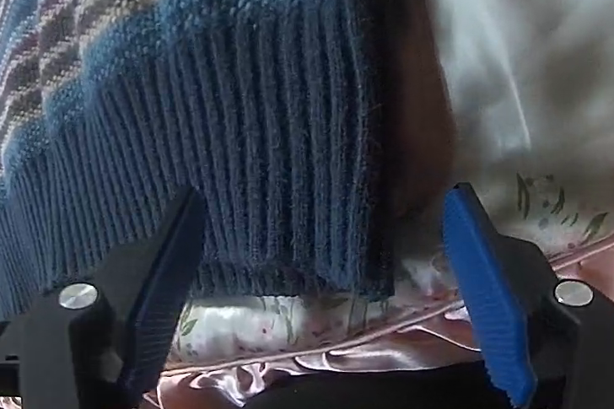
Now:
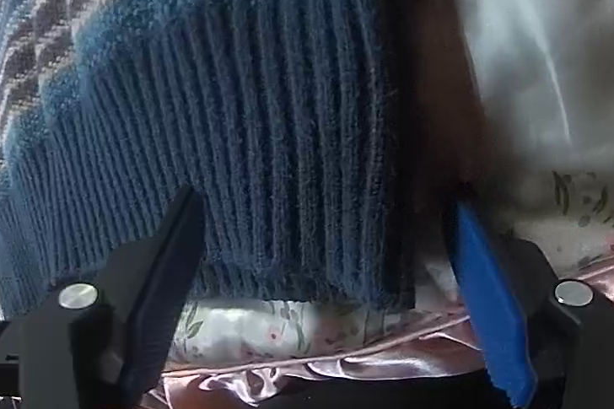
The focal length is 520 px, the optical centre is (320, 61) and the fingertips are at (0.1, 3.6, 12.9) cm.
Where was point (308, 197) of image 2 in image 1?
[300, 198]
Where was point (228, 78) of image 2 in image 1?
[231, 93]
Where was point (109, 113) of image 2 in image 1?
[113, 124]
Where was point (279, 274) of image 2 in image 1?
[272, 268]
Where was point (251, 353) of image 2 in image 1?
[243, 348]
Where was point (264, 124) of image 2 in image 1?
[262, 134]
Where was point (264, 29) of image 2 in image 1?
[264, 49]
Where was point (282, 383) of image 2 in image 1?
[270, 377]
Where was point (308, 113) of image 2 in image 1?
[302, 124]
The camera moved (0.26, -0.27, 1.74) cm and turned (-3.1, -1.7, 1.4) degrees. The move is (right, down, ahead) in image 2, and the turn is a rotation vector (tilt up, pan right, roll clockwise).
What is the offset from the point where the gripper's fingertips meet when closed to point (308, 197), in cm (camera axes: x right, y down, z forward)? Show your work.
In image 1: (300, 198)
Lens distortion: small
With the camera's turn undone = (300, 198) rotated by (3.1, 1.7, -1.4) degrees = (319, 168)
Disparity in y = 168 - 197 = -29 px
Pixels from centre = 168 - 61 = 107 px
Depth = (focal length · move down - pixels from centre · move ahead) / disparity = (520 · (-0.27) - 107 · 1.74) / (-29) = (-140.4 - 186.18) / (-29) = -326.58 / (-29) = 11.3 cm
Right of the camera = (x - centre x) · depth / focal length = (308 - 320) · 11.3 / 520 = -0.3 cm
Down from the camera = (y - centre y) · depth / focal length = (197 - 61) · 11.3 / 520 = 3.0 cm
Offset = (right, down, depth) - fingertips = (-0.3, 3.0, 11.3) - (0.1, 3.6, 12.9) = (-0.4, -0.6, -1.6) cm
Is that point where the fingertips would close? maybe
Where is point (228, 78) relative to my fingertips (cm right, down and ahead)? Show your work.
In image 1: (231, 93)
Lens distortion: small
With the camera's turn undone = (231, 93) rotated by (3.1, 1.7, -1.4) degrees = (247, 67)
Disparity in x = 247 - 228 = 19 px
Pixels from centre = 247 - 320 = -73 px
Depth = (focal length · move right - pixels from centre · move ahead) / disparity = (520 · 0.26 - (-73) · 1.74) / 19 = (135.2 - (-127.02)) / 19 = 262.22 / 19 = 13.8 cm
Right of the camera = (x - centre x) · depth / focal length = (228 - 320) · 13.8 / 520 = -2.4 cm
Down from the camera = (y - centre y) · depth / focal length = (78 - 61) · 13.8 / 520 = 0.5 cm
Offset = (right, down, depth) - fingertips = (-2.4, 0.5, 13.8) - (0.1, 3.6, 12.9) = (-2.5, -3.1, 0.9) cm
Is that point where the fingertips would close? no
